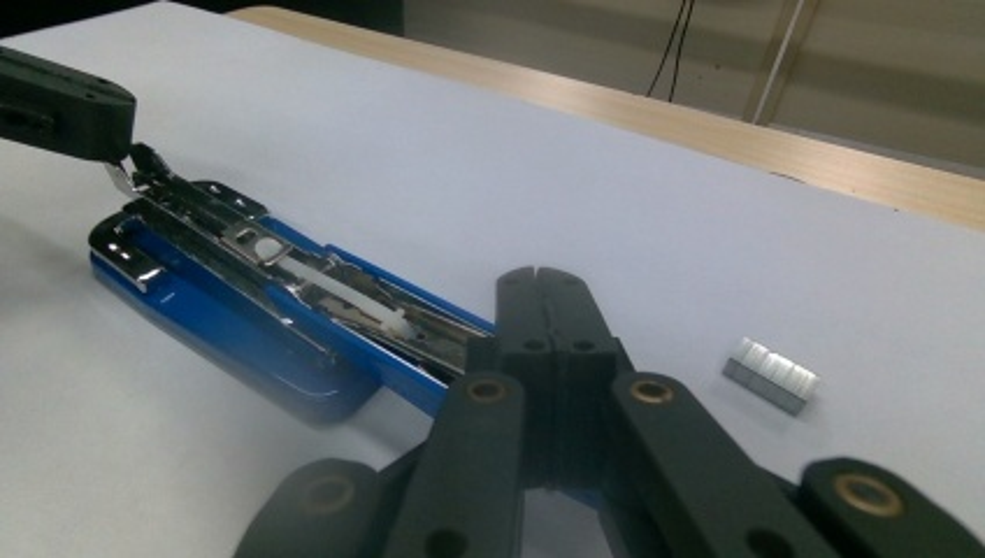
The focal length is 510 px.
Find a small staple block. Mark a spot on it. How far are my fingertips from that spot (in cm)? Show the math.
Where the fingertips would meet: at (531, 307), depth ≈ 11.2 cm
Small staple block: at (760, 368), depth ≈ 15.5 cm
Forward = object depth - fingertip depth = 15.5 - 11.2 = 4.3 cm
Right of the fingertips ≈ 7.4 cm
Down from the fingertips ≈ 2.1 cm
Straight-line distance = √(forward² + right² + down²) = √(4.3² + 7.4² + 2.1²) = 8.8 cm
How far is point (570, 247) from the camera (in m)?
0.207
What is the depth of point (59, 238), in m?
0.209
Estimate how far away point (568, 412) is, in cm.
7.6
